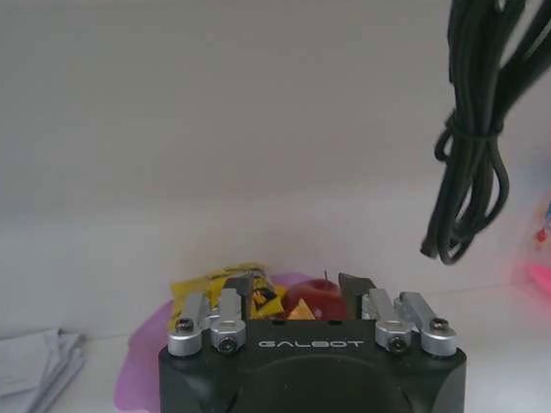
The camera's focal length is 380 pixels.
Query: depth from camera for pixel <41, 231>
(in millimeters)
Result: 421 millimeters
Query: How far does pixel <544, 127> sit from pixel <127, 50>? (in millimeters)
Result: 474 millimeters
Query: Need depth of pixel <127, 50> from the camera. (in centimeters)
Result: 37.3 centimeters
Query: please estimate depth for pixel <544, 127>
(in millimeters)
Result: 443 millimeters
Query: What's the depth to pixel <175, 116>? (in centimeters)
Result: 39.8 centimeters
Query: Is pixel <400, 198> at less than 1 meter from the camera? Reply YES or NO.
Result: YES
